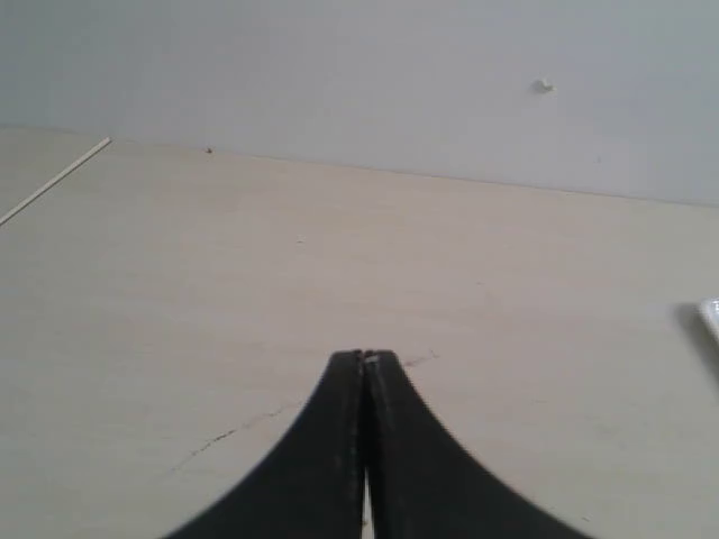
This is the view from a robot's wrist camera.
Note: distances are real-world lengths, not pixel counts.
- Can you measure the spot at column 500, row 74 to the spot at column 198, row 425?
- around 49.0 cm
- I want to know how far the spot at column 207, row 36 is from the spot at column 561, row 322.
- around 48.0 cm
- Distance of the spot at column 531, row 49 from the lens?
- around 60.7 cm
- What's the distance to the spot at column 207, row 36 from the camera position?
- around 62.6 cm
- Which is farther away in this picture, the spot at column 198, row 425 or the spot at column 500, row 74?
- the spot at column 500, row 74
